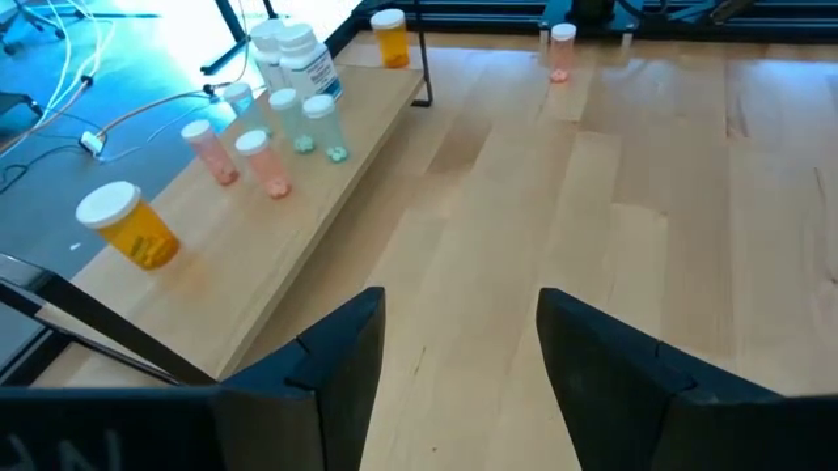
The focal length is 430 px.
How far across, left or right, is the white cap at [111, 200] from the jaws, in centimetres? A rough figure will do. 25 centimeters to the left.
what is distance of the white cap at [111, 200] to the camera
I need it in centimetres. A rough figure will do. 33 centimeters.
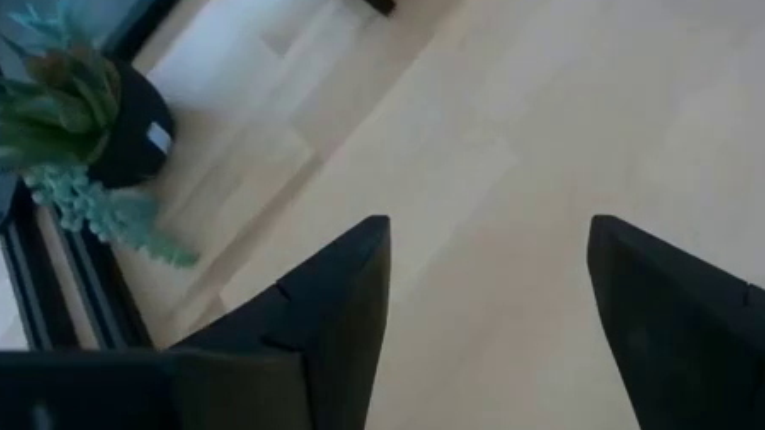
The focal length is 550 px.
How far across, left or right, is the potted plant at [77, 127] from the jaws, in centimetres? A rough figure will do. 23 centimeters to the left.
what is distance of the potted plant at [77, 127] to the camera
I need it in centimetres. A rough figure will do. 34 centimeters.
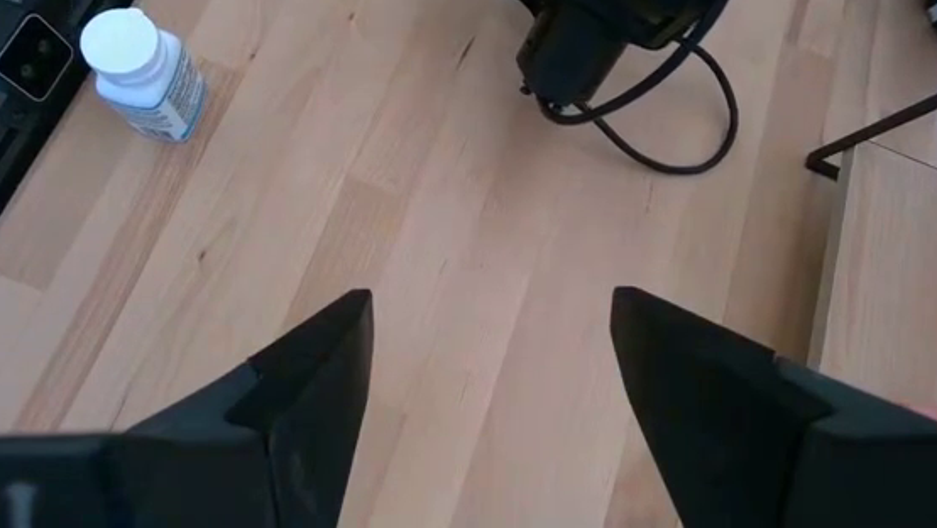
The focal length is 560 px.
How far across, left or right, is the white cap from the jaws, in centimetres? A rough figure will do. 19 centimeters to the left.
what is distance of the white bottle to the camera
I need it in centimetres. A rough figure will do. 31 centimeters.
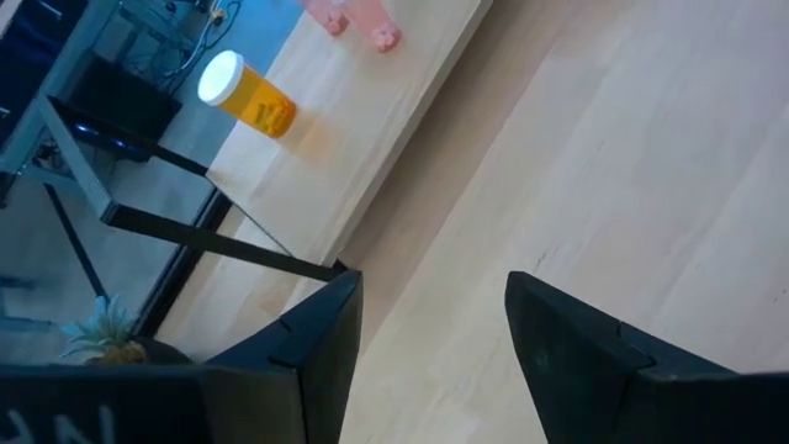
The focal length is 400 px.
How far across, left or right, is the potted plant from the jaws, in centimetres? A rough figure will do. 26 centimeters to the left.
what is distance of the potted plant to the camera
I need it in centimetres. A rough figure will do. 33 centimeters.
